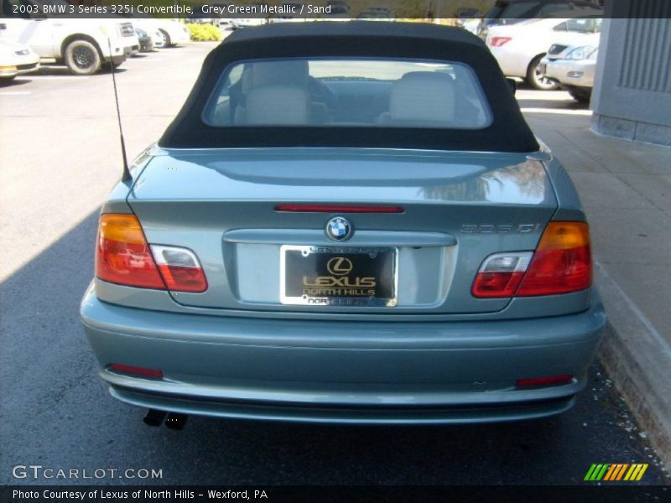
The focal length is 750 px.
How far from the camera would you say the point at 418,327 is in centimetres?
254

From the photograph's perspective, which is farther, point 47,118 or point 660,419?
point 47,118

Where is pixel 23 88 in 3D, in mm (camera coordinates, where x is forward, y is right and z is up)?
(16312, -6784, 3552)

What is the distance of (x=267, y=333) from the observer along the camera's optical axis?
2.53 m

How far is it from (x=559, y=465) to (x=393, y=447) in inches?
27.0

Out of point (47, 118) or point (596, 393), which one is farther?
point (47, 118)

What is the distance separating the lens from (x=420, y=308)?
8.38 ft

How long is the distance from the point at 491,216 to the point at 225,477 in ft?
4.84

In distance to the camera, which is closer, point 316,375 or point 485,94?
point 316,375

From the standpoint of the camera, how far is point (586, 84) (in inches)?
523

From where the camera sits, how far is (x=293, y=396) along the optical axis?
2.58 m

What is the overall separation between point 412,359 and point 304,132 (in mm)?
1217

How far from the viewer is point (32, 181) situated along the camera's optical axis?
800 centimetres

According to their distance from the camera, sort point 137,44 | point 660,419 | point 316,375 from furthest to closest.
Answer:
point 137,44, point 660,419, point 316,375

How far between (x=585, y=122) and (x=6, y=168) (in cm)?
821

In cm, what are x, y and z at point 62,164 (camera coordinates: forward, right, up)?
(885, -323, 103)

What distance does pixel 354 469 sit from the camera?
3061mm

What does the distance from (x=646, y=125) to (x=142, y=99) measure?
931 centimetres

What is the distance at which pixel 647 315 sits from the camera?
414cm

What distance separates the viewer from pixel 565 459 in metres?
3.13

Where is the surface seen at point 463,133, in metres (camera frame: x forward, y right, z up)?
(3.22, 0.55, 0.51)

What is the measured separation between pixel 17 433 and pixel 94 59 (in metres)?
17.5

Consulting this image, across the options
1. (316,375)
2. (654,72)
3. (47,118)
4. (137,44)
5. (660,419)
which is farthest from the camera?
(137,44)
